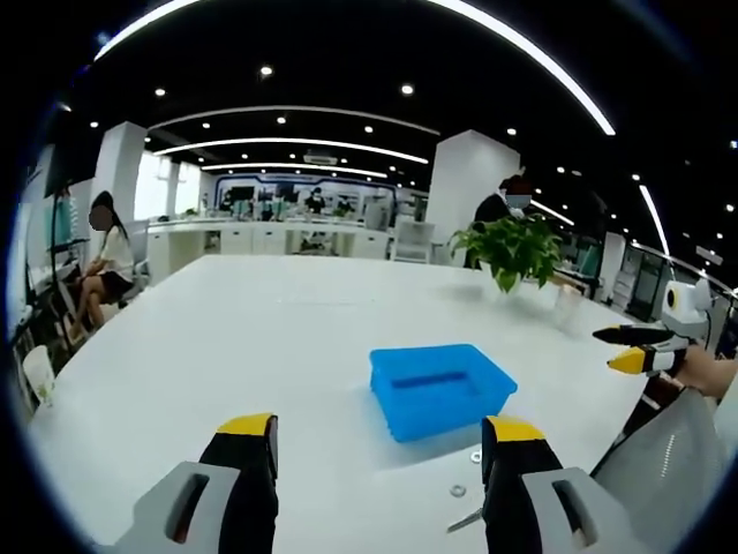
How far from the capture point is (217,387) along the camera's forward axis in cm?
25.3

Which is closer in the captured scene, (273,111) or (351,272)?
(351,272)

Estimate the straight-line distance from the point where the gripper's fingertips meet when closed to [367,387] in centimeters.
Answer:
21.4

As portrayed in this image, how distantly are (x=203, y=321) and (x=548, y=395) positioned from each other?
2.165 feet

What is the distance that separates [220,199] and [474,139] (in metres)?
5.550

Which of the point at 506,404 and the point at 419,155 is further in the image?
the point at 419,155

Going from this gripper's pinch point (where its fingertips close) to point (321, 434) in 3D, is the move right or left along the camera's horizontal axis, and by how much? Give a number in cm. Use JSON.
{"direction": "left", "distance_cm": 6.9}

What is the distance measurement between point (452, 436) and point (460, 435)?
11 mm

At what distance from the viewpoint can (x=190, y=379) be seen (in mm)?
248

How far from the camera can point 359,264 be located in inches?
41.16

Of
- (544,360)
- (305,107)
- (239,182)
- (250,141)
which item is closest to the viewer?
(544,360)

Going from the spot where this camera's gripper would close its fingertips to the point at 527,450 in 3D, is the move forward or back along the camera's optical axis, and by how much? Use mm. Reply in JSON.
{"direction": "back", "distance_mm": 47}

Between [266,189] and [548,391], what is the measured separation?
232.89 inches

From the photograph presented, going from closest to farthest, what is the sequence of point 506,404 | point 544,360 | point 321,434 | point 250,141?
1. point 321,434
2. point 506,404
3. point 544,360
4. point 250,141

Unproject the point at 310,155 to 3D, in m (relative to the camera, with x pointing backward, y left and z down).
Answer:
(-4.546, 1.584, -3.239)

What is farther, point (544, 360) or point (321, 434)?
point (544, 360)

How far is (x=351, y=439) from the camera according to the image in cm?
23.0

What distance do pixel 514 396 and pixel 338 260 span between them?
0.928 m

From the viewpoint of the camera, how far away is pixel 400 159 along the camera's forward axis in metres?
4.671

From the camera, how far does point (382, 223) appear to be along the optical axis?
3.364 m

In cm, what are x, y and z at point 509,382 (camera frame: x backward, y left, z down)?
(-27.4, -16.6, 10.6)

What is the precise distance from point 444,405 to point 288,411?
0.177m

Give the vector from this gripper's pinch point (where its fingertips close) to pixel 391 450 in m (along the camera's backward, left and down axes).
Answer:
(-0.107, -0.006, 0.099)

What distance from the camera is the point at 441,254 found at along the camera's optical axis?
3.091m

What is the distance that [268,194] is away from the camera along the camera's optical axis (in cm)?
474.1

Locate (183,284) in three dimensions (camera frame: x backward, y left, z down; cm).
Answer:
(-55.2, 59.6, -5.0)

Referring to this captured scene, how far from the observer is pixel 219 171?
4.358 meters
